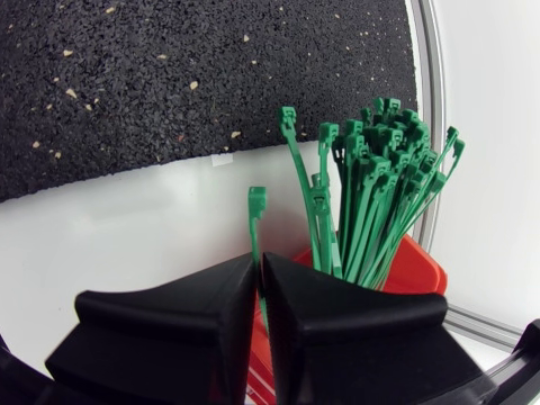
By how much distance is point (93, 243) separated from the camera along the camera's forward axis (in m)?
0.114

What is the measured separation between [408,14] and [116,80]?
456 mm

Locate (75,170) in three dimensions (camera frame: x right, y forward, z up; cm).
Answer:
(-9.0, 9.4, 1.4)

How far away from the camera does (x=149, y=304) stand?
0.040 m

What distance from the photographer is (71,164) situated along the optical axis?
0.092 meters

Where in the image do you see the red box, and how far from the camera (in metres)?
(410, 276), 0.177 metres

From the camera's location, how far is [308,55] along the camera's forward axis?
16.5 cm

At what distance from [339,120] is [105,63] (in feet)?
0.579

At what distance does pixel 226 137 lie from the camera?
0.142 metres

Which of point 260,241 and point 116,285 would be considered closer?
point 116,285

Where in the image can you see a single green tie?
(257, 199)

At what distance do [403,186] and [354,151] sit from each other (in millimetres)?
34

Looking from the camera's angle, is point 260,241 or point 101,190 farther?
point 260,241

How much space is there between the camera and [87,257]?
11.2cm

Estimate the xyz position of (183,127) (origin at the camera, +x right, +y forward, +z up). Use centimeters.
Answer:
(-4.5, 12.4, 3.9)

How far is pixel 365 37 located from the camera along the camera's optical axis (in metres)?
0.204

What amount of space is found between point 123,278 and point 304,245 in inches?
5.87

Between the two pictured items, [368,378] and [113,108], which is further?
[113,108]

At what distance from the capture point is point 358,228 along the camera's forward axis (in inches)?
4.82
